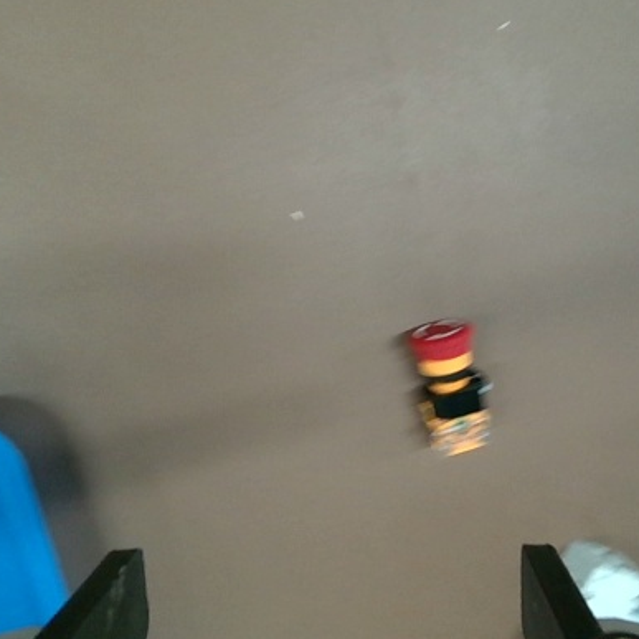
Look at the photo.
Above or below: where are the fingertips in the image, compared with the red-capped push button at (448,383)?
below
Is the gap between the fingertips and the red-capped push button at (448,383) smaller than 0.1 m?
no
